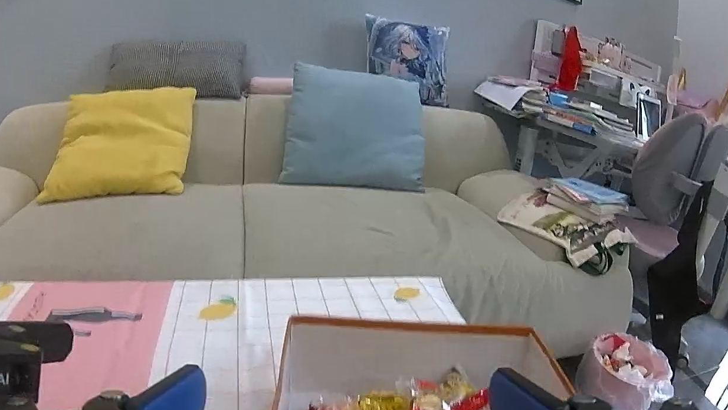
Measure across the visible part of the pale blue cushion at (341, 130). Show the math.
Real size ~ 43.8 cm
Edges: (287, 122), (424, 142)
Size in pixels = sqrt((424 - 287)**2 + (142 - 122)**2) = 138 px
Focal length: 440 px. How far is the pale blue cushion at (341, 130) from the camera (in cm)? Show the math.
Depth = focal length * real size / size in pixels = 440 * 43.8 / 138 = 139.7 cm
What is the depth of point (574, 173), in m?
1.486
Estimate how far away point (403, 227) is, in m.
1.047
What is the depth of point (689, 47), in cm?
160.4
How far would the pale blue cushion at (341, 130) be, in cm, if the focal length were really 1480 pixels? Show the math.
Depth = focal length * real size / size in pixels = 1480 * 43.8 / 138 = 469.7 cm
